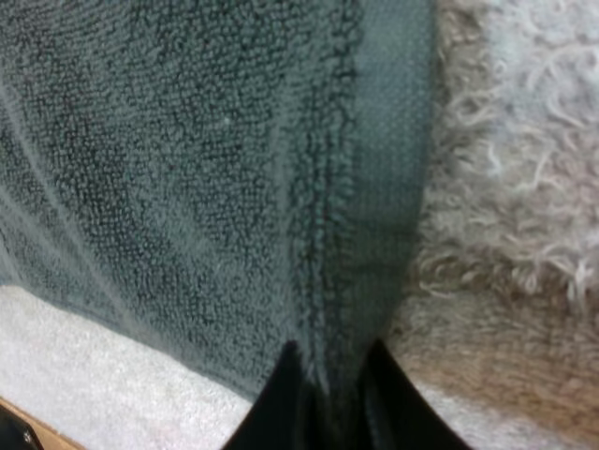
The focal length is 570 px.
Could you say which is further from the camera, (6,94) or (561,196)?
(6,94)

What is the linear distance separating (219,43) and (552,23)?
0.061 meters

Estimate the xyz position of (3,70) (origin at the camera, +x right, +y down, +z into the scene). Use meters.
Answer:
(-0.086, -0.046, 0.162)

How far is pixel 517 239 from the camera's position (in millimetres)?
90

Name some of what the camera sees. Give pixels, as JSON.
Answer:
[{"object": "towel", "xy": [187, 169]}]

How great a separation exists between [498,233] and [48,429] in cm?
29.0

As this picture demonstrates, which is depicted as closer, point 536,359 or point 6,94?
point 536,359

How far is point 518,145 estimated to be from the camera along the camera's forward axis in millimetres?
84

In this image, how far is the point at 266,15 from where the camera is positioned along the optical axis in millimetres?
103

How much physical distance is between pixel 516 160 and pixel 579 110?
0.011 metres

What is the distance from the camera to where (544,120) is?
0.081 m

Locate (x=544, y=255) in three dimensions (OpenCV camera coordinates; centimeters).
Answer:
(3.6, 0.3, 8.8)

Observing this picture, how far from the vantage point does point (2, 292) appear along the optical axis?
26.2 centimetres

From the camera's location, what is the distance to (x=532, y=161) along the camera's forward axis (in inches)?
3.31

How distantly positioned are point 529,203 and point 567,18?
0.087ft

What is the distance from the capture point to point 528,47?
3.09 inches

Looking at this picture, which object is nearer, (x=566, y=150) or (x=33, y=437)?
(x=566, y=150)

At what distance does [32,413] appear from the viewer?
12.42 inches
